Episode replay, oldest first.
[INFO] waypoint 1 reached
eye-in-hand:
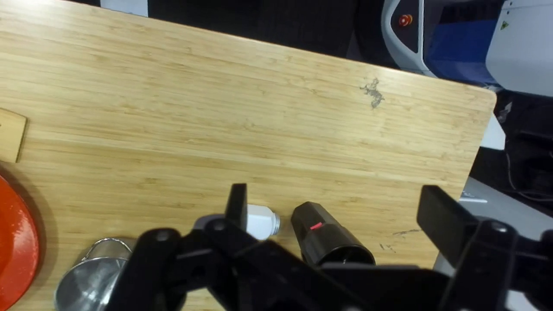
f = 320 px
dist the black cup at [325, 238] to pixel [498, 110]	159.1 centimetres
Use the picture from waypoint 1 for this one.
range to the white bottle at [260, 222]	43.1 centimetres
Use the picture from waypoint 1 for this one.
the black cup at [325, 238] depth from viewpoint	37.6 centimetres
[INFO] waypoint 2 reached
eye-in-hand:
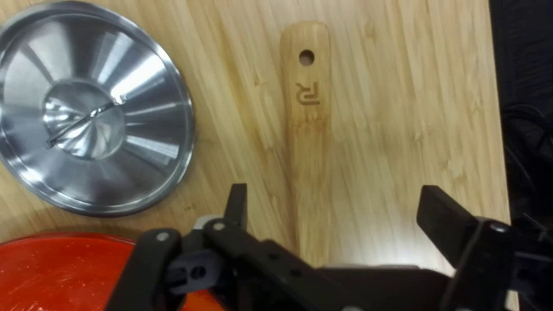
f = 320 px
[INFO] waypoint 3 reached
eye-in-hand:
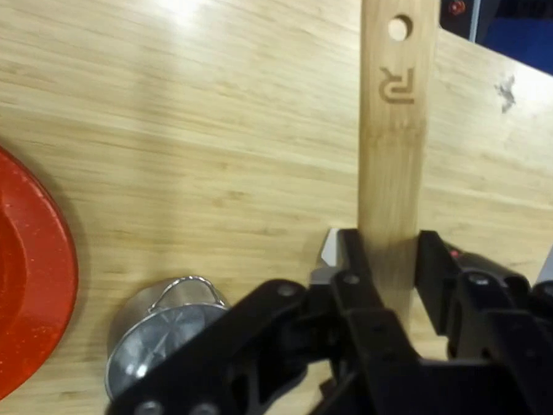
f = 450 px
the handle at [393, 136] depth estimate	15.0 centimetres
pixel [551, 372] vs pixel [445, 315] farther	pixel [445, 315]
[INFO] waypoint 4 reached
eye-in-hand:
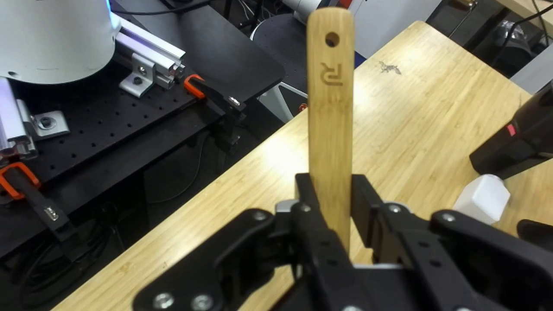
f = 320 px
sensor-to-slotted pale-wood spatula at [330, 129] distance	15.6 centimetres
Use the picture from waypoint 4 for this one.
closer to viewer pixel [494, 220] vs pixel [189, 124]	pixel [494, 220]
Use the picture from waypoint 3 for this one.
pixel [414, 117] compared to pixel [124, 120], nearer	pixel [414, 117]
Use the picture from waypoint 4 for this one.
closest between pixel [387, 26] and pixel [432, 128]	pixel [432, 128]
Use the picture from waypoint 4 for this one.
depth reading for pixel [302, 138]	37.8 centimetres
